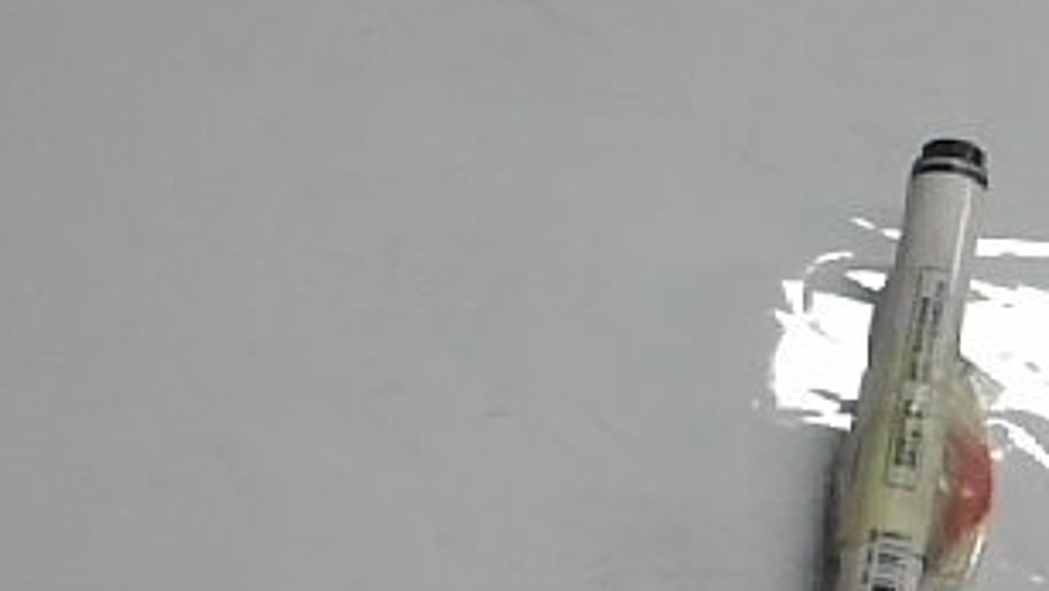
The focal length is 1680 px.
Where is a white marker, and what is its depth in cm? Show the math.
Position in the image: (896, 490)
Edges: (840, 488), (938, 502)
Size in the image = sqrt((938 - 840)**2 + (502 - 488)**2) = 99 px
Actual size ~ 1.8 cm
Distance = focal length * actual size / size in the image = 1680 * 1.8 / 99 = 30.5 cm
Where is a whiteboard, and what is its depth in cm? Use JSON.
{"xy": [114, 302], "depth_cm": 33.1}
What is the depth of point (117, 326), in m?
0.33
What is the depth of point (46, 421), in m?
0.32
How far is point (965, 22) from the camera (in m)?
0.37
